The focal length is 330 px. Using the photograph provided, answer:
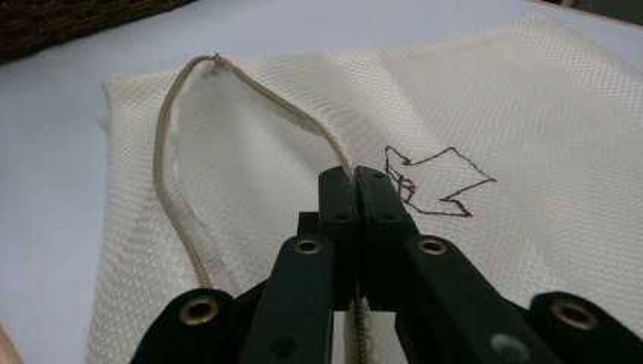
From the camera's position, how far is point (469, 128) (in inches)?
8.59

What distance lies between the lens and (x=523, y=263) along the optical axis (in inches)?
6.14

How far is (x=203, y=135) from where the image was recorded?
194 millimetres

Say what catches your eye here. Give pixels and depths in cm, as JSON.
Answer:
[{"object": "arrow", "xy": [435, 182], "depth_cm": 18.7}]

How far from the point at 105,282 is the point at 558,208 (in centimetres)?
23.2

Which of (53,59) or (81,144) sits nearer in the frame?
(81,144)

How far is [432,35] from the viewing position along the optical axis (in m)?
0.305

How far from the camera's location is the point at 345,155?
13.2 centimetres

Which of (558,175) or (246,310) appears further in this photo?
(558,175)

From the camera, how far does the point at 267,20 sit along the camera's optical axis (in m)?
0.322

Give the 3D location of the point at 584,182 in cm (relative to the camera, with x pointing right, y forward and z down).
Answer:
(15.4, 19.1, 0.1)

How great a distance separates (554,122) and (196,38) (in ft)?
0.970

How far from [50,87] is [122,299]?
0.675 ft

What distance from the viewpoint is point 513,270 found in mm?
151

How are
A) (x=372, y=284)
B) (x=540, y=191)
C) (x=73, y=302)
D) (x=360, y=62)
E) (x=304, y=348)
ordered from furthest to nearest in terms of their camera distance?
(x=360, y=62)
(x=540, y=191)
(x=73, y=302)
(x=372, y=284)
(x=304, y=348)

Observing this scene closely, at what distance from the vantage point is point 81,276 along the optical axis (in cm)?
15.6

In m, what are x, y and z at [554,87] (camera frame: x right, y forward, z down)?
(0.176, 0.246, -0.071)

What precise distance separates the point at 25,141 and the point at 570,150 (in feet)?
1.144
